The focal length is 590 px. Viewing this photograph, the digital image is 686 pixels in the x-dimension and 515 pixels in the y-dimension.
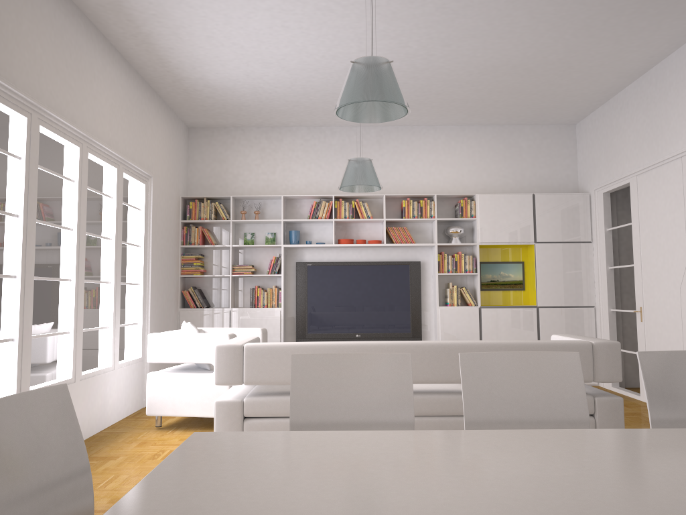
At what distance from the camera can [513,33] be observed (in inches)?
211

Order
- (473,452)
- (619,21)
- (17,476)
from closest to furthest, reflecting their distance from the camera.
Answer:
1. (17,476)
2. (473,452)
3. (619,21)

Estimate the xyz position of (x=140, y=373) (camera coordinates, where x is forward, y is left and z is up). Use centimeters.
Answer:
(620, 212, -134)

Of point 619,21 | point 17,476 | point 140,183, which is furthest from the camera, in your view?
point 140,183

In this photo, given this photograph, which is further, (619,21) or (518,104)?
(518,104)

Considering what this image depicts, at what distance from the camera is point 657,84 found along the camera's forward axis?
6094 millimetres

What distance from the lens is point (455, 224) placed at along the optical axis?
8024 millimetres

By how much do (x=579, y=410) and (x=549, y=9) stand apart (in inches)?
149

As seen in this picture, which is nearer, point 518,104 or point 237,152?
point 518,104

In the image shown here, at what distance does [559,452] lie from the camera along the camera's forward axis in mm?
1624

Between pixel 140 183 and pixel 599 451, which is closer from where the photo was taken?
pixel 599 451

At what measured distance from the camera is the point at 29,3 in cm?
406

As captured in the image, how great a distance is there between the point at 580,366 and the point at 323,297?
18.6ft

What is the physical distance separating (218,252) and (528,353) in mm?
6132

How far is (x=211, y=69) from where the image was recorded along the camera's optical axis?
6138 mm

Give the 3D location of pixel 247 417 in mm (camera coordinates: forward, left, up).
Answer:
(3841, 617, -1114)

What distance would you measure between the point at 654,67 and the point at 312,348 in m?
4.84

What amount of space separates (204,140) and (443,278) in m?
3.78

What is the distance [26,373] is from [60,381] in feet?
1.74

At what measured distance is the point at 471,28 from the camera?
524 cm

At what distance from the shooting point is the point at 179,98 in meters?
7.01

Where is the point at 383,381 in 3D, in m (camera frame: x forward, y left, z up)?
(2.31, -0.16, -0.53)

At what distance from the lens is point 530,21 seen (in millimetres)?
5112
